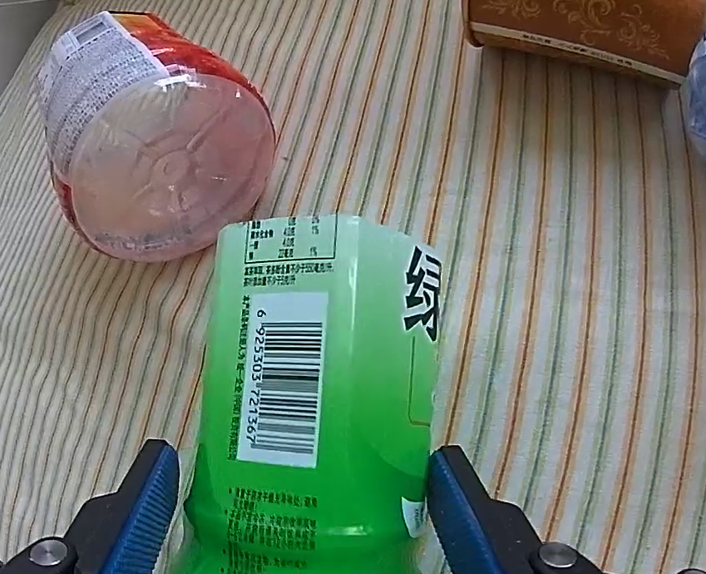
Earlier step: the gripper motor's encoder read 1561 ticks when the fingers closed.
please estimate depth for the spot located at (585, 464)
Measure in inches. 5.2
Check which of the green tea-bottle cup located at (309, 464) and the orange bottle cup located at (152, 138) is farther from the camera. orange bottle cup
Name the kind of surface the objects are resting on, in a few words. A striped cloth
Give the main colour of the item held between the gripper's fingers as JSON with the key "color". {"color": "green"}
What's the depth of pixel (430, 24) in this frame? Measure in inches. 8.4
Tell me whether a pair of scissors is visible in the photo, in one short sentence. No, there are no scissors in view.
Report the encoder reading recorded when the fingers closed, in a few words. 1561 ticks
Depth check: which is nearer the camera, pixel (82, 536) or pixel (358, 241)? pixel (82, 536)
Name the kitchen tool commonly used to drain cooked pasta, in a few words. A colander
